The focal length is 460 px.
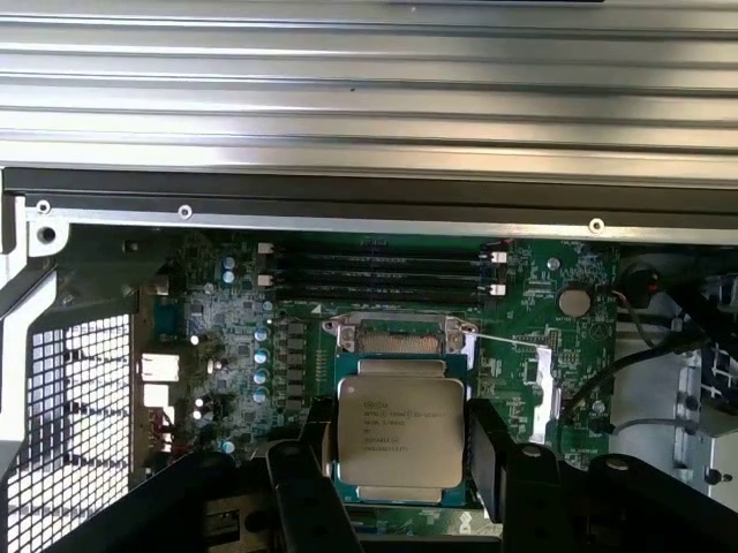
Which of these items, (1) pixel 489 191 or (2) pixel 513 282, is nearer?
(1) pixel 489 191

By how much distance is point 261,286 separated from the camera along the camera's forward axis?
0.31 metres

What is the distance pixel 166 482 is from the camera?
90mm

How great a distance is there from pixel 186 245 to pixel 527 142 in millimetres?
249

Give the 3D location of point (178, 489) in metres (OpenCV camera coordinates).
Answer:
(-0.037, 0.040, 0.087)

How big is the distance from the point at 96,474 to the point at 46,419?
53 millimetres

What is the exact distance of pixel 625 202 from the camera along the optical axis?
147mm

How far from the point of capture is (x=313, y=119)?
32.4 centimetres

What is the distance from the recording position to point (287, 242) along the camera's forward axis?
305 millimetres

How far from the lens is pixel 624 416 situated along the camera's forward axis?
1.041ft

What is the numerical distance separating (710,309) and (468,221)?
230mm

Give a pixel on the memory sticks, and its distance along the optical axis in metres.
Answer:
(381, 267), 0.302 metres

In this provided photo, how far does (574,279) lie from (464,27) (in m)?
0.19

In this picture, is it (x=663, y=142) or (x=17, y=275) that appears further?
(x=663, y=142)

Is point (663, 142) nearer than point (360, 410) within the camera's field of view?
No

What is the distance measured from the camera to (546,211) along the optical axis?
0.488ft

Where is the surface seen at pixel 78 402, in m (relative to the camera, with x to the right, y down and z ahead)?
(-0.208, 0.087, 0.323)

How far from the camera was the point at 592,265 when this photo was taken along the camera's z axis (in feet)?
0.98
